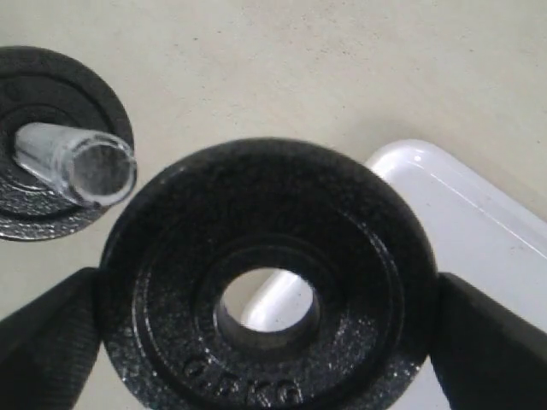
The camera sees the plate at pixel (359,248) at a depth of 3.6 in.
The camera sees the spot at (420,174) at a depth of 11.4 in.
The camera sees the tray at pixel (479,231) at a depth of 10.7 in.
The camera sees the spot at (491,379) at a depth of 3.2 in.
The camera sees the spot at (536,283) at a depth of 10.2 in.
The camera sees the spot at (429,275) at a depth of 3.7 in.
